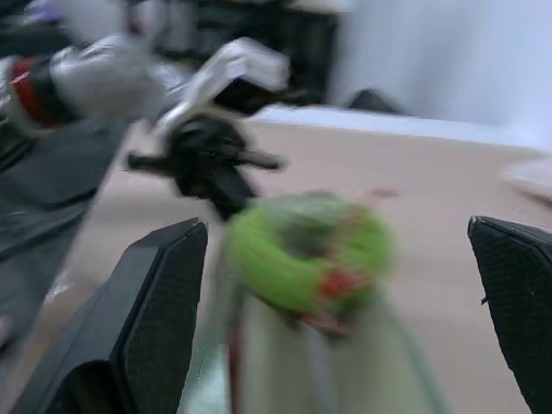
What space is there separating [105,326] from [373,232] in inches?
6.13

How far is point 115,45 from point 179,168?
0.121 metres

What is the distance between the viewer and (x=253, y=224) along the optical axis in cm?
20.2

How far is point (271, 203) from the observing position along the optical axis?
211 millimetres

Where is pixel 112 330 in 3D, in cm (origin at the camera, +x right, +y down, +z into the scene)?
(-2.3, 1.7, 6.2)

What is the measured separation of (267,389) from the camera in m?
0.179

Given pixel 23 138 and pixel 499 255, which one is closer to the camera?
pixel 499 255

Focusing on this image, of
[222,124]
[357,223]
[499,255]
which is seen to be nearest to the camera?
[499,255]

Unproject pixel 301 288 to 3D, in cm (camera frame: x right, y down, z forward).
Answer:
(1.1, 3.3, 18.0)

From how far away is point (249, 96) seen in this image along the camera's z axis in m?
0.301

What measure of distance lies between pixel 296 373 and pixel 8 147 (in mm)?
339

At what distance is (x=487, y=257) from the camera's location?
0.094 meters

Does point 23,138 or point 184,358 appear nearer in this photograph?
point 184,358

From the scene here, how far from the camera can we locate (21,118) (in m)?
0.359

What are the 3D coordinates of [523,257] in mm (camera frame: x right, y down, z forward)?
(46, 9, 78)

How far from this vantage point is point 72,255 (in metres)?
0.411

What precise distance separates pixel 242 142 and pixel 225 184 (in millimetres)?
37

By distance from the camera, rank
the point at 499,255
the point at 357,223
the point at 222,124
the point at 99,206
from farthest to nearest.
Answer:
the point at 99,206 > the point at 222,124 > the point at 357,223 > the point at 499,255

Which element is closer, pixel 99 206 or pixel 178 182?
pixel 178 182

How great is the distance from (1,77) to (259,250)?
290 mm

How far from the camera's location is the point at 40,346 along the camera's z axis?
1.070 feet

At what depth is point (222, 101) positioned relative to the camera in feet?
1.000
